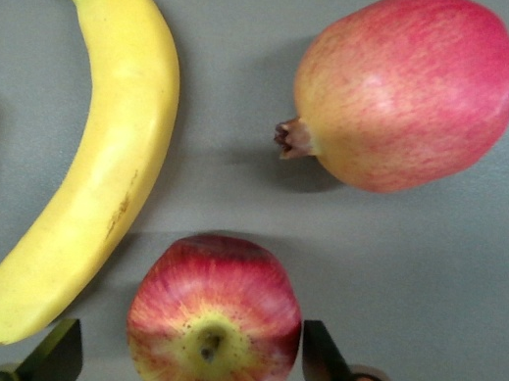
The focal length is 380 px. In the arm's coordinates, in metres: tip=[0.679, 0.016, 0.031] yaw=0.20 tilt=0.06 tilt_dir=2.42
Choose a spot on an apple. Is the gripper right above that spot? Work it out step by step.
Apple: pixel (214, 338)
Going straight down, the gripper lands at: (192, 341)
Offset right in the picture ≈ 0.012 m
Offset up in the picture ≈ 0.012 m
Picture right, in the arm's axes = (cos(yaw), sin(yaw)) = (cos(0.20), sin(0.20)) = (0.980, 0.199)
Picture up, in the arm's axes = (-sin(yaw), cos(yaw)) = (-0.199, 0.980)
Move = offset right × picture right + offset up × picture up = 0.012 × (0.980, 0.199) + 0.012 × (-0.199, 0.980) = (0.009, 0.014) m
Goal = tip + move = (0.679, 0.016) + (0.009, 0.014) = (0.688, 0.030) m
Length of the move = √(0.009² + 0.014²) = 0.017 m
Lined up (within 0.02 m)? 0.017 < 0.02, so yes
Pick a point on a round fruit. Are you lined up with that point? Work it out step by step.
Round fruit: pixel (409, 92)
Going straight down, the gripper lands at: (192, 341)
Offset right in the picture ≈ 0.074 m
Offset up in the picture ≈ 0.095 m
Picture right, in the arm's axes = (cos(yaw), sin(yaw)) = (cos(0.20), sin(0.20)) = (0.980, 0.199)
Picture up, in the arm's axes = (-sin(yaw), cos(yaw)) = (-0.199, 0.980)
Move = offset right × picture right + offset up × picture up = 0.074 × (0.980, 0.199) + 0.095 × (-0.199, 0.980) = (0.054, 0.108) m
Goal = tip + move = (0.679, 0.016) + (0.054, 0.108) = (0.733, 0.124) m
Length of the move = √(0.054² + 0.108²) = 0.121 m
Lined up (within 0.02 m)? 0.121 ≥ 0.02, so no
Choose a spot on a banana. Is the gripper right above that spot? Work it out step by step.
Banana: pixel (99, 145)
Going straight down, the gripper lands at: (192, 341)
Offset right in the picture ≈ -0.036 m
Offset up in the picture ≈ 0.085 m
Picture right, in the arm's axes = (cos(yaw), sin(yaw)) = (cos(0.20), sin(0.20)) = (0.980, 0.199)
Picture up, in the arm's axes = (-sin(yaw), cos(yaw)) = (-0.199, 0.980)
Move = offset right × picture right + offset up × picture up = -0.036 × (0.980, 0.199) + 0.085 × (-0.199, 0.980) = (-0.052, 0.076) m
Goal = tip + move = (0.679, 0.016) + (-0.052, 0.076) = (0.627, 0.092) m
Length of the move = √((-0.052)² + 0.076²) = 0.092 m
Lined up (within 0.02 m)? 0.092 ≥ 0.02, so no
